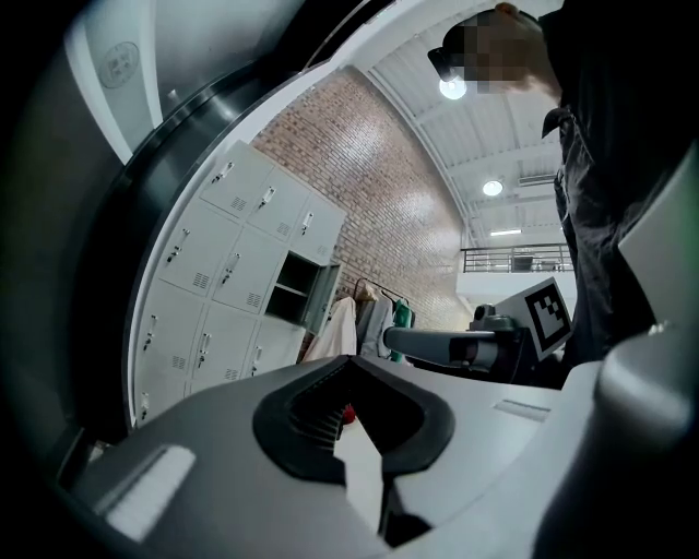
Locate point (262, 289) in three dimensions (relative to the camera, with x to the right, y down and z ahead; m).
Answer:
(-0.488, 0.067, 0.859)

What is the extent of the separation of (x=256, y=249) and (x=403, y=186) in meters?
2.88

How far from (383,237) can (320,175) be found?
119.8 centimetres

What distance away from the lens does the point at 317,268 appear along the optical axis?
1135 mm

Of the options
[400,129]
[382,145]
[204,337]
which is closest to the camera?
[204,337]

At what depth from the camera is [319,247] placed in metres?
1.10

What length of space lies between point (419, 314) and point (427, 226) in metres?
1.94

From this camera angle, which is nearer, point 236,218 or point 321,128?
point 236,218

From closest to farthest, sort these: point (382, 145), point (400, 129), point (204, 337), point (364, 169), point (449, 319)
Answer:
point (204, 337) < point (364, 169) < point (382, 145) < point (400, 129) < point (449, 319)

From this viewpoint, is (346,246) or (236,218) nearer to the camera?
(236,218)

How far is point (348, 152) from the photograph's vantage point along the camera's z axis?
6.083 ft

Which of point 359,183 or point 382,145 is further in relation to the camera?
point 382,145

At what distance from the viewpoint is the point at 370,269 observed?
6.938 ft

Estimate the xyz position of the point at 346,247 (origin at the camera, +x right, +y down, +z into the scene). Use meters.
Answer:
(-0.037, -0.348, 1.844)

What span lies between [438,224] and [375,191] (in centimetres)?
263.0

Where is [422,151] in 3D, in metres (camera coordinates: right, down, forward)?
(1.907, -3.364, 3.530)

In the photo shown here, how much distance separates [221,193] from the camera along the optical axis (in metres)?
0.69

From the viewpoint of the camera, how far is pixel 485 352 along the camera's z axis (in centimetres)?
10.5

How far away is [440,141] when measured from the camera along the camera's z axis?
359.3 cm

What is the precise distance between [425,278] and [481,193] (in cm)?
465.2

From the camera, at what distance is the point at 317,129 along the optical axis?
1.52 meters

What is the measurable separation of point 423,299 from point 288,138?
3.42 m

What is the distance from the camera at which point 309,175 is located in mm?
1502
